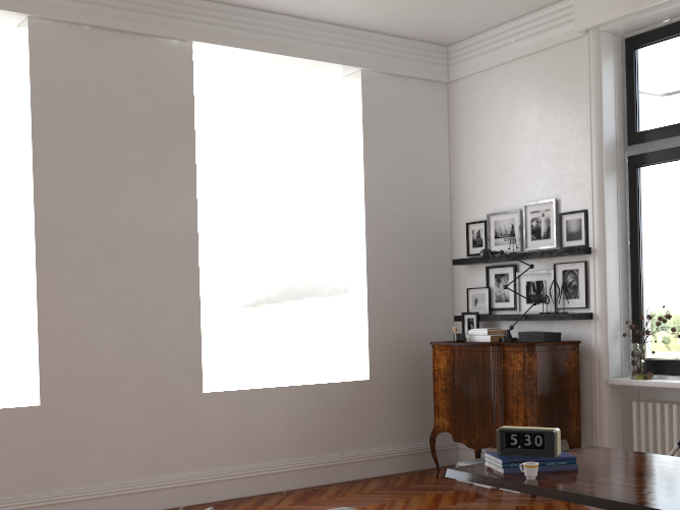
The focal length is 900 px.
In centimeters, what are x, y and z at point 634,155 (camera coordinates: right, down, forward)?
(235, -79, 727)

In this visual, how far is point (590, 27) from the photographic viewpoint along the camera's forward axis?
7318 mm

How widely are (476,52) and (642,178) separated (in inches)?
81.1

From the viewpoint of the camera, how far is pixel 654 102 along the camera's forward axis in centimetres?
717

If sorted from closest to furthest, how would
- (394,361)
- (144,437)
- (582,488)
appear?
(582,488) < (144,437) < (394,361)

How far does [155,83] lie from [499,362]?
3.47m

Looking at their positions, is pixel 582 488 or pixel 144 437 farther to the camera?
pixel 144 437

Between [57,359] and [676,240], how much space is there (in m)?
4.73

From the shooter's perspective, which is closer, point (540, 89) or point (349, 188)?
point (540, 89)

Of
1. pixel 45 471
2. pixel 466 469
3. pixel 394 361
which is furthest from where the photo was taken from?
pixel 394 361

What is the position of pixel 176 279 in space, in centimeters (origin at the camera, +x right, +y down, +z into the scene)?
(-128, 19, 707)

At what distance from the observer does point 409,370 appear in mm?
8298

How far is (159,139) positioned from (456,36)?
304cm

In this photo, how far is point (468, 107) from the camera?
336 inches

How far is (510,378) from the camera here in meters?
7.10

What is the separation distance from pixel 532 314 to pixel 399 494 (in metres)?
1.87

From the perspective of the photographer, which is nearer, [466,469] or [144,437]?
[466,469]

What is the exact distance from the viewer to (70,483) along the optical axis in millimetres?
6481

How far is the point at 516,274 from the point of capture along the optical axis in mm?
7910

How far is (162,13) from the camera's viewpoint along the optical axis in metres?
7.12

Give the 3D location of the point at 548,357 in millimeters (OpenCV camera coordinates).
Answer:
(1635, 808, 7041)

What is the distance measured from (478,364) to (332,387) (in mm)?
1323

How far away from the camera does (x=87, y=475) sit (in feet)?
21.5
